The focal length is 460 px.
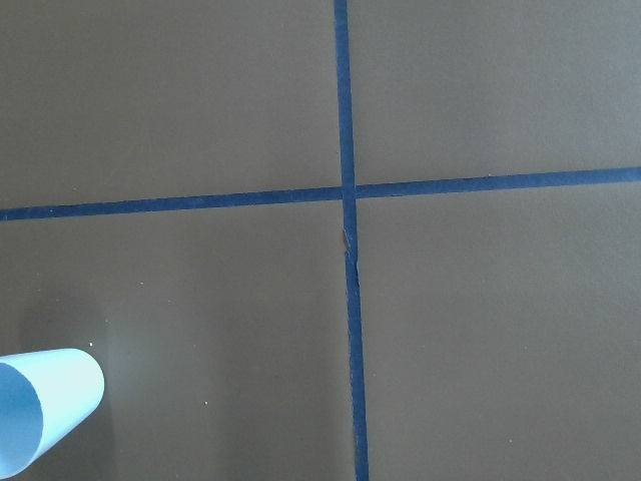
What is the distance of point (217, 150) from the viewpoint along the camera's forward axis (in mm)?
364

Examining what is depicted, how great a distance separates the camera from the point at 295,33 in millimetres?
358

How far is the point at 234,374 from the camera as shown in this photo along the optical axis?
361mm

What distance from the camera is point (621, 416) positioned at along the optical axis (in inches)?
12.92

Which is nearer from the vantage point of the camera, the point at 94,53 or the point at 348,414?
the point at 348,414

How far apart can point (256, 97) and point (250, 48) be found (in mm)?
39

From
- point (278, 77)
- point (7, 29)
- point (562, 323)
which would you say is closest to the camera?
point (562, 323)

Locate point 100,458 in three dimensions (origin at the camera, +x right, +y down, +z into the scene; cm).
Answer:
(-17.9, 17.8, 37.4)

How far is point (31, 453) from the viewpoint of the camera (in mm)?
299

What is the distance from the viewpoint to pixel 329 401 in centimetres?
35.2

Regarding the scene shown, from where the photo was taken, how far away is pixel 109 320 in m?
0.37

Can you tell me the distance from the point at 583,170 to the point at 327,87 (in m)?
0.20

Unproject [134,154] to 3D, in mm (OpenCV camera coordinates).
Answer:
(-150, -68, 372)

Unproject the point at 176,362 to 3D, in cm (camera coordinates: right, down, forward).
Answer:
(-11.5, 9.8, 36.7)

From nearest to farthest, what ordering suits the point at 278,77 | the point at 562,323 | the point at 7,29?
the point at 562,323, the point at 278,77, the point at 7,29

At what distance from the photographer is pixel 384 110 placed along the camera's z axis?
35.0 cm

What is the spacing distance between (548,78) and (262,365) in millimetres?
301

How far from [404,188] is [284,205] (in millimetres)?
92

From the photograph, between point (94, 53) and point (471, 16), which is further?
point (94, 53)

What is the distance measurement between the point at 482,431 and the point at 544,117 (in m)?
0.23

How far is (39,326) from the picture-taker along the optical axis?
38.1cm

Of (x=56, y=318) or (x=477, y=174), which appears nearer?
(x=477, y=174)

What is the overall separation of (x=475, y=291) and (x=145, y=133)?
284 mm
